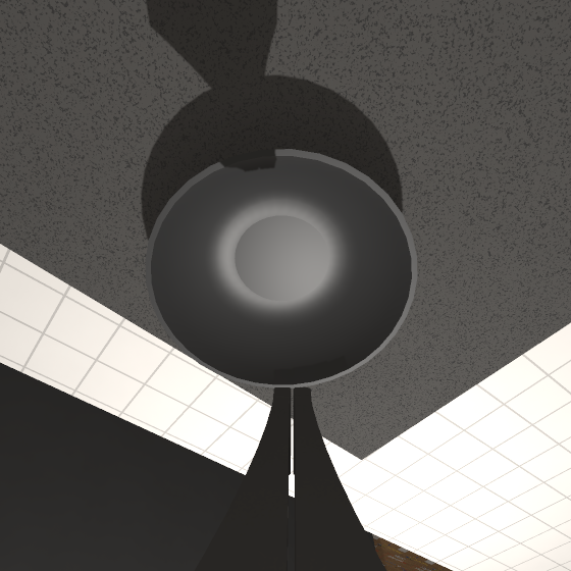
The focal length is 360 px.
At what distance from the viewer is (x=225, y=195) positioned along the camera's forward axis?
201mm

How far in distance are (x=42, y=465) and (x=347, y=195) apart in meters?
0.585

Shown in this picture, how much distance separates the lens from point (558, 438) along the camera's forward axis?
1.074ft

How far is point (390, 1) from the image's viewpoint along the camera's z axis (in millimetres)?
172

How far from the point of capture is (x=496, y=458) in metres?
0.341

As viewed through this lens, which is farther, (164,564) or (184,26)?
(164,564)

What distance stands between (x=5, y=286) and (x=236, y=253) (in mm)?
164

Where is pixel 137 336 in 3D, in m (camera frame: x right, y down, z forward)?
(-0.111, 0.039, 0.270)

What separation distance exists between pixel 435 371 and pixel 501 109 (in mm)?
188

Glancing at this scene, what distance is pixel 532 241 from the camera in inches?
9.14

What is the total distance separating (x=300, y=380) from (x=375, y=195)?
5.02 inches

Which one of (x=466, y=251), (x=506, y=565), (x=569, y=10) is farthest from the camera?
(x=506, y=565)

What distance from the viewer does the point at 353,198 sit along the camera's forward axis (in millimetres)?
196

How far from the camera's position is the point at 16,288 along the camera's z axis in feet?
0.818

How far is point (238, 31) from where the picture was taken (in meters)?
0.177

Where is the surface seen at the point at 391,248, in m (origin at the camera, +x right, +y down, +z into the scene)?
(0.060, -0.021, 0.204)

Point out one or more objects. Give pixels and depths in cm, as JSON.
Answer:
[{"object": "bowl", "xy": [280, 268], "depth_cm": 23.7}]

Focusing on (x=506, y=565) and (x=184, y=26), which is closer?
(x=184, y=26)
